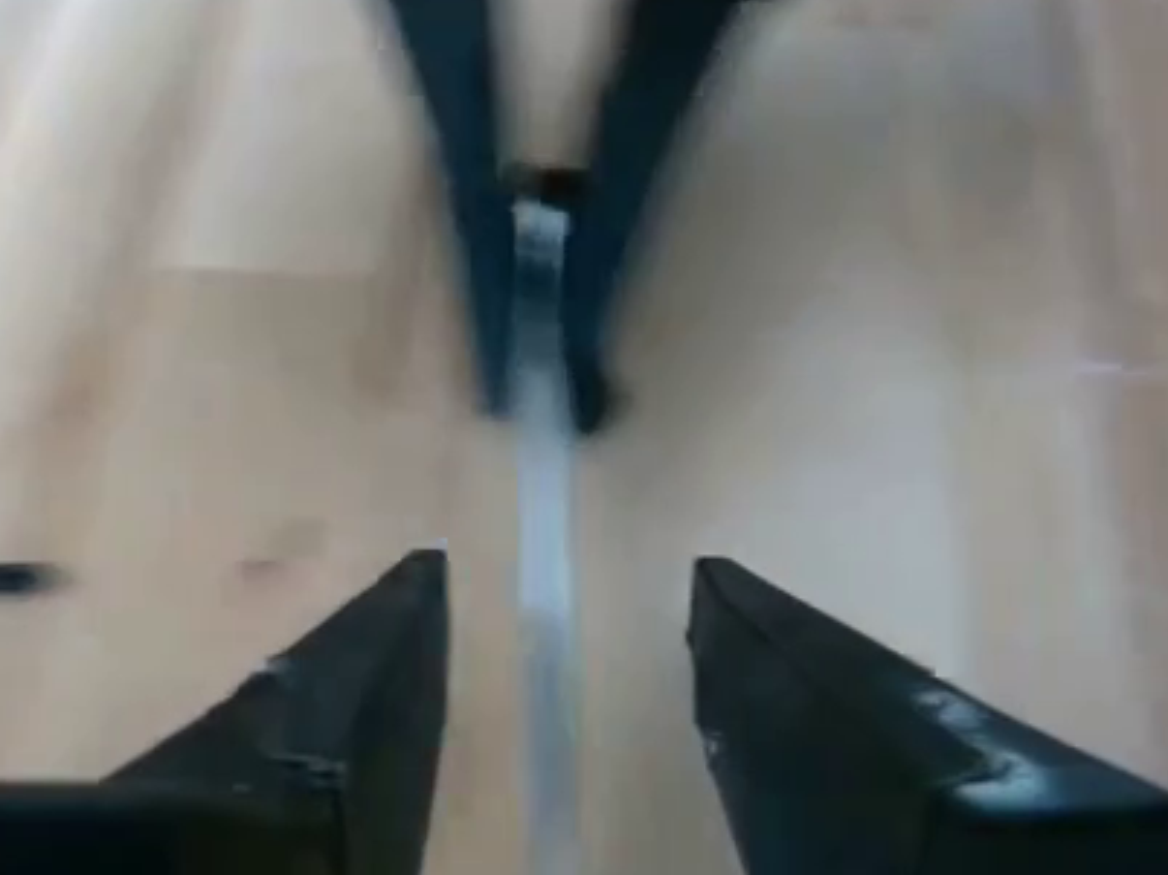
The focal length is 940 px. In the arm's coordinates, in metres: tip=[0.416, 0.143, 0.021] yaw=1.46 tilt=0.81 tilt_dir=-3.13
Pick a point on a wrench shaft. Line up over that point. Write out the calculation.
Wrench shaft: pixel (541, 539)
Where the gripper would land: (576, 646)
Offset right in the image ≈ -0.004 m
Offset up in the image ≈ 0.016 m
Image right, in the arm's axes = (cos(yaw), sin(yaw)) = (cos(1.46), sin(1.46)) = (0.111, 0.994)
Image up, in the arm's axes = (-sin(yaw), cos(yaw)) = (-0.994, 0.111)
Move = offset right · image right + offset up · image up = -0.004 · (0.111, 0.994) + 0.016 · (-0.994, 0.111) = (-0.016, -0.002) m
Target = tip + move = (0.416, 0.143) + (-0.016, -0.002) = (0.400, 0.141) m
Length of the move = √((-0.016)² + (-0.002)²) = 0.016 m
Lined up already (within 0.02 m)? 0.016 < 0.02, so yes
